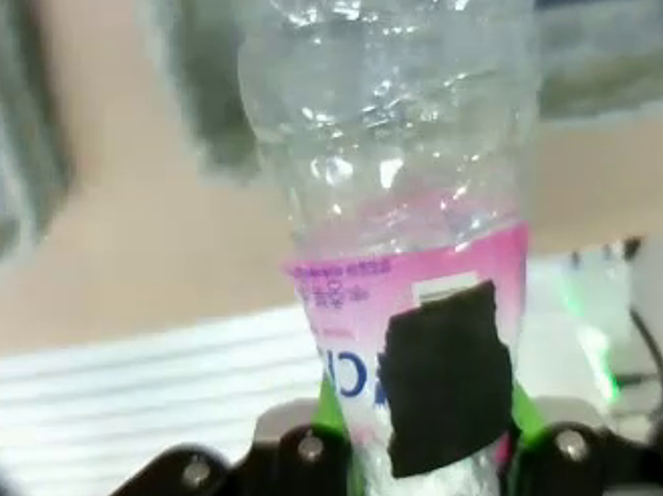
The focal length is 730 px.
point <87, 285> distance from viewpoint	45.6 cm.
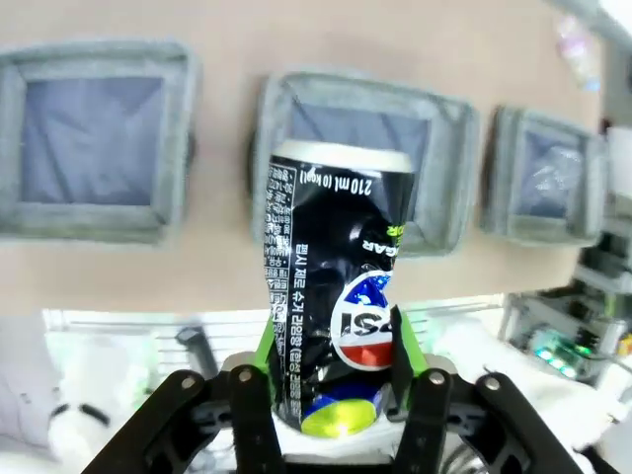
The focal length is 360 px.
the black can at <336, 258> distance from viewpoint	10.8 cm.
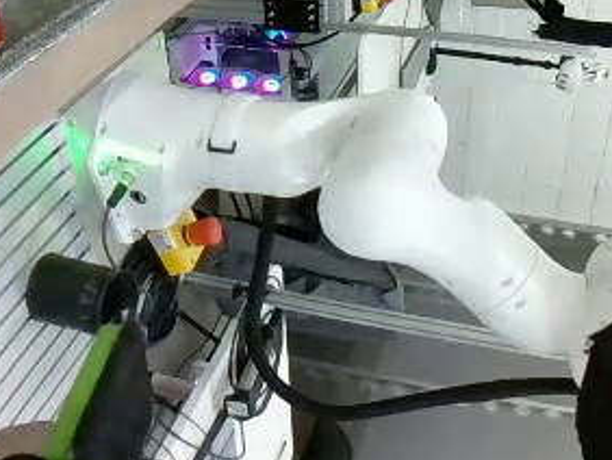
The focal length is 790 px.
point <126, 228> distance from viewpoint	97.5 cm.
